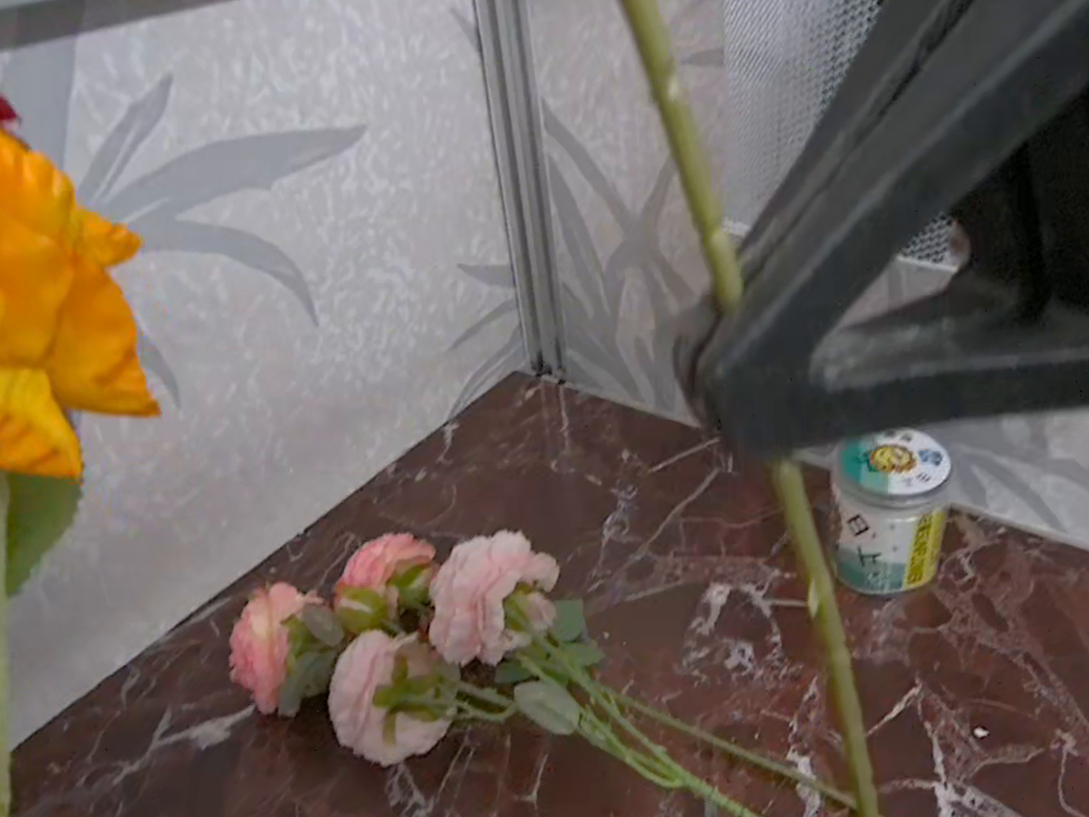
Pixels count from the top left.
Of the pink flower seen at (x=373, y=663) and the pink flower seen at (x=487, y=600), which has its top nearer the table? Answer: the pink flower seen at (x=373, y=663)
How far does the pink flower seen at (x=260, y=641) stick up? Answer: about 6.2 centimetres
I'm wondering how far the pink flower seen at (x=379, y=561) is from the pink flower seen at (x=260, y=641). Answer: about 8.7 centimetres
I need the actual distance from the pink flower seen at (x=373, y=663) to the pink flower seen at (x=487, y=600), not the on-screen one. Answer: about 8.8 centimetres
